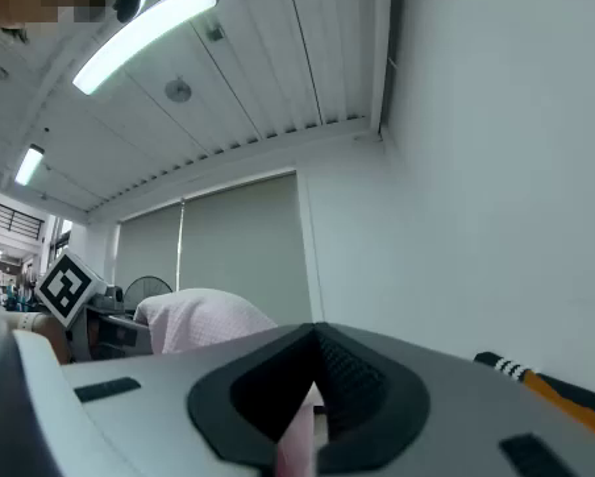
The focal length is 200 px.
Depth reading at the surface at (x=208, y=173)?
about 239 cm
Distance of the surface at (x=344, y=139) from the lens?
about 199 cm
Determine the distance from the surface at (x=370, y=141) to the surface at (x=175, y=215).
about 273 cm
